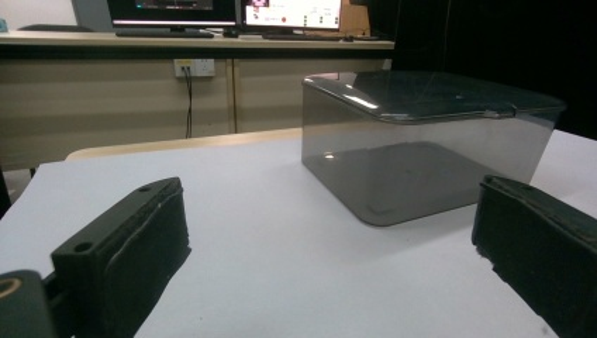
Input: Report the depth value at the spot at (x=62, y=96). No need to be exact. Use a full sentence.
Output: Looking through the camera, the spot at (x=62, y=96) is about 1.20 m away.
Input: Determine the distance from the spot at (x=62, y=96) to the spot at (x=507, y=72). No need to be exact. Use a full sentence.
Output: The Euclidean distance from the spot at (x=62, y=96) to the spot at (x=507, y=72) measures 1.77 m.
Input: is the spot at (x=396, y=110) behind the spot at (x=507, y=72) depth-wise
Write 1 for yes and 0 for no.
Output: 0
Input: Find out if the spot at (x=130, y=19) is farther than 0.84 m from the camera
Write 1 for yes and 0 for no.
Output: 1
